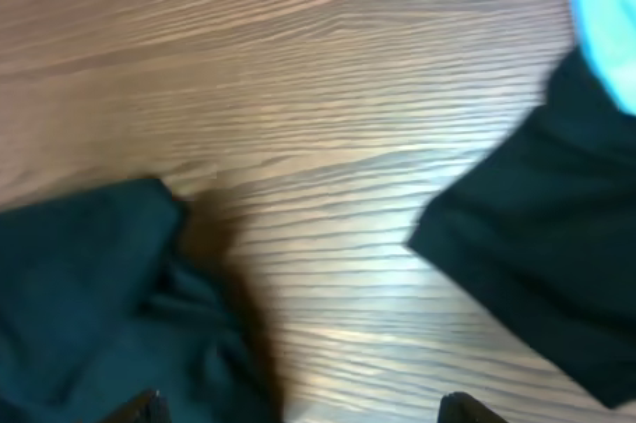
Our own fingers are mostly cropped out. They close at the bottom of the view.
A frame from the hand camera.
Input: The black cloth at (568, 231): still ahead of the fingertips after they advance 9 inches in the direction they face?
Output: Nope
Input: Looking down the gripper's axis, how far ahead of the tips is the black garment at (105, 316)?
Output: 0.152 metres
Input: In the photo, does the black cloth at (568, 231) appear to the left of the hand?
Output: Nope
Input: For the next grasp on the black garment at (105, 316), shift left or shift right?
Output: Left
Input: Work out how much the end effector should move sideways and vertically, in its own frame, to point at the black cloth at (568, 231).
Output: Right: 0.146 metres, down: 0.023 metres
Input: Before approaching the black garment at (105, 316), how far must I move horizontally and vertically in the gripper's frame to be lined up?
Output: Left: 0.116 metres, down: 0.075 metres
